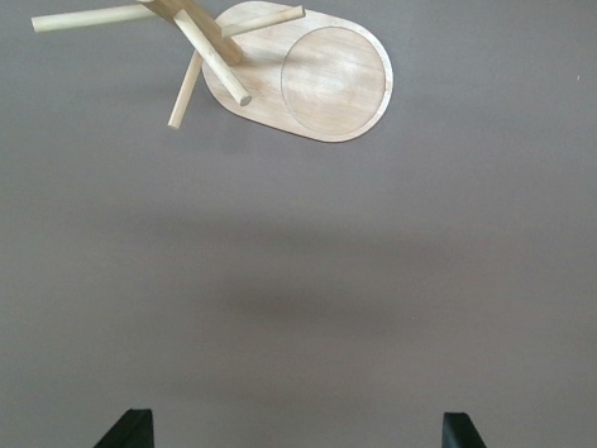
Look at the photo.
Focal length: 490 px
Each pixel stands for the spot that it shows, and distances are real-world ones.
what is distance between point [122, 199] and point [354, 186]
approximately 27.7 centimetres
what is distance of point [529, 36] to the camera
approximately 54.1 centimetres
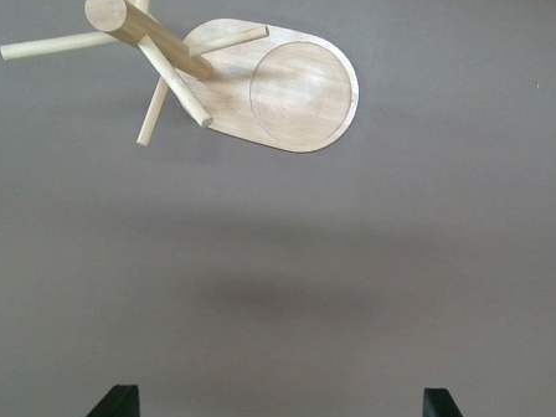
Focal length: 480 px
what is distance between point [147, 108] and point [425, 279]
approximately 39.9 centimetres
what is distance of point [425, 125] to the camera
approximately 56.6 centimetres
